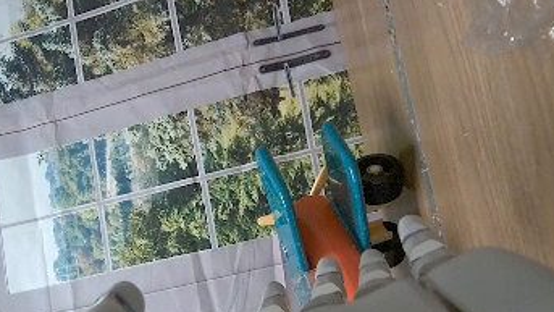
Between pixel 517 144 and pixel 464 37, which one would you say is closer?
pixel 517 144

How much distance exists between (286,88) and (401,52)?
0.31 meters

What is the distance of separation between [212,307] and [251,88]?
0.36 meters

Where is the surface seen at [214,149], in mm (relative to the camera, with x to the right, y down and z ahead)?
(-113, -8, 643)

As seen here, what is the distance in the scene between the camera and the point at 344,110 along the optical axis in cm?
64.3

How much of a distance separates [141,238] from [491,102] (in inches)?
22.30

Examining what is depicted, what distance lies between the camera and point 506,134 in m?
0.21

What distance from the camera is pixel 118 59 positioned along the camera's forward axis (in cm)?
69.3

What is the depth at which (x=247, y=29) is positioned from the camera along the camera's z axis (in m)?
0.68

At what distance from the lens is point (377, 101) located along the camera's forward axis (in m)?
0.48

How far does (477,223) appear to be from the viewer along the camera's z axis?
0.26 meters

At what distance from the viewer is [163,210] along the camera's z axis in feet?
2.06

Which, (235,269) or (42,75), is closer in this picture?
(235,269)

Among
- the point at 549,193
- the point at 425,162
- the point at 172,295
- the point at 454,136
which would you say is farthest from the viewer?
the point at 172,295

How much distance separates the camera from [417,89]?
13.30 inches

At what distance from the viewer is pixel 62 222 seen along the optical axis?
638mm

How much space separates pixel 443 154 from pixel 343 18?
0.36 meters

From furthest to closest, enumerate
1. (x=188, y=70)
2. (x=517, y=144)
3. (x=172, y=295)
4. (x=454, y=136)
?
(x=188, y=70)
(x=172, y=295)
(x=454, y=136)
(x=517, y=144)

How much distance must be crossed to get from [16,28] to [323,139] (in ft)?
2.25

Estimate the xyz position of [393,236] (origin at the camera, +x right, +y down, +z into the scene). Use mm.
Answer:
(145, 95, 450)

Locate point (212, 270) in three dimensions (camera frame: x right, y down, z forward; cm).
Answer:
(-11.3, 18.4, 60.1)

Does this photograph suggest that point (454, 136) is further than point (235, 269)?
No

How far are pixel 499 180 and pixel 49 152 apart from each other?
0.72m
